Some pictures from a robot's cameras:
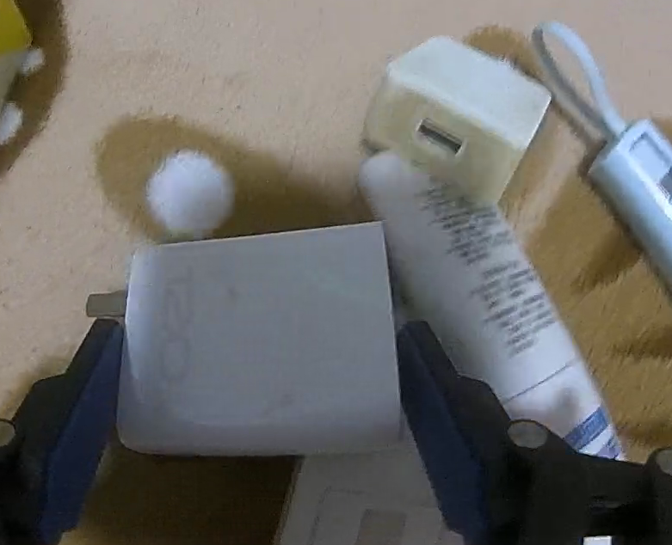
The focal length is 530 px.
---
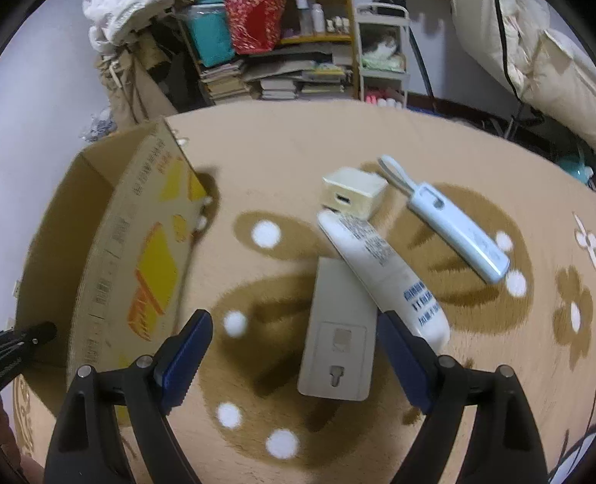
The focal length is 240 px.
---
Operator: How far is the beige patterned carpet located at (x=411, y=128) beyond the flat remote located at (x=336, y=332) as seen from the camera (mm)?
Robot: about 114 millimeters
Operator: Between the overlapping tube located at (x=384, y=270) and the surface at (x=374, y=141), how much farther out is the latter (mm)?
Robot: about 104 millimeters
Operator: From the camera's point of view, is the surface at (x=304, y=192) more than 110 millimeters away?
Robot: yes
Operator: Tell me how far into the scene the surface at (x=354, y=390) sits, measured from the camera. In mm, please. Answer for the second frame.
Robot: about 130 millimeters
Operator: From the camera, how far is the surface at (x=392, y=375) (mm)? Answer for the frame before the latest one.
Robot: about 105 millimeters
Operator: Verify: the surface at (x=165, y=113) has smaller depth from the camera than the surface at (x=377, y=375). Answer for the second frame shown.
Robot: no
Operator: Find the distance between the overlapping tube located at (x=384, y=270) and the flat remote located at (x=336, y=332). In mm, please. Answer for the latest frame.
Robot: about 54 millimeters
